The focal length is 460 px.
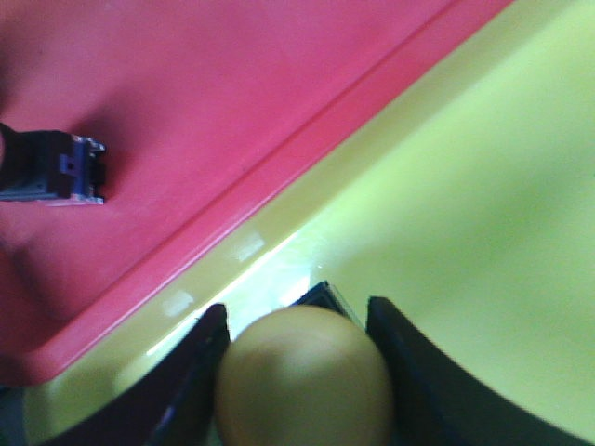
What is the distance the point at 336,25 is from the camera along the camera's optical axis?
211mm

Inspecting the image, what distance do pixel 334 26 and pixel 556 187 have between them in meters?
0.12

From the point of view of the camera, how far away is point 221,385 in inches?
3.55

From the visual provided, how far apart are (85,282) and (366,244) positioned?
137 millimetres

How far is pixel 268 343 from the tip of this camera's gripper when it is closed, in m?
0.03

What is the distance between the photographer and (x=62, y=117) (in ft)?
0.76

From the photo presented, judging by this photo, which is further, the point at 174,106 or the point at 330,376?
the point at 174,106

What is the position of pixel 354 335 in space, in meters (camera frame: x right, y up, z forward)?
(0.012, -0.025, 0.094)

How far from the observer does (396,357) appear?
0.09 m

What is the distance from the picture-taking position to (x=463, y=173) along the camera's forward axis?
199 mm

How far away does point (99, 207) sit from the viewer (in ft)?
0.74

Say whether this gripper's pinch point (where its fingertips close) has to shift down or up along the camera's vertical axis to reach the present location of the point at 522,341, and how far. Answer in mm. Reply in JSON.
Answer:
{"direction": "down", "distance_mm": 21}

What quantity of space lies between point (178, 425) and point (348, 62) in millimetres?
178

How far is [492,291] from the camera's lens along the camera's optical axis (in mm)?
193

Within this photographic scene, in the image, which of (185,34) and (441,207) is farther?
(185,34)

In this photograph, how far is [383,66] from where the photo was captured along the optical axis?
7.05 inches

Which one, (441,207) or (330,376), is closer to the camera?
(330,376)

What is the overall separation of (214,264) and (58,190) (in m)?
0.07

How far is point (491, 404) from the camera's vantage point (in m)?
0.07

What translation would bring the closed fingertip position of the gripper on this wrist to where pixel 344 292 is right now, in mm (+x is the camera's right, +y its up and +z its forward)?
(19, -4, 87)

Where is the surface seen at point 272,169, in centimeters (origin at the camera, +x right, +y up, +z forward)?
(-0.9, 1.7, 18.4)

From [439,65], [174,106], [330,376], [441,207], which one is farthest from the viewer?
[174,106]

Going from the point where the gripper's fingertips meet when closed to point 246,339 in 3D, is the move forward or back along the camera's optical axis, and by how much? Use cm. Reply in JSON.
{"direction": "back", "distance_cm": 2.3}

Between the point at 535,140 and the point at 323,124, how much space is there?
0.299 feet

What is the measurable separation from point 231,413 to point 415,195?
0.14m

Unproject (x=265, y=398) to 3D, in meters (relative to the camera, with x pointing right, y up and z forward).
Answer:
(-0.006, -0.036, 0.089)

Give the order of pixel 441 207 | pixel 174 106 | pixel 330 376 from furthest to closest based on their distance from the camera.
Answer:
1. pixel 174 106
2. pixel 441 207
3. pixel 330 376
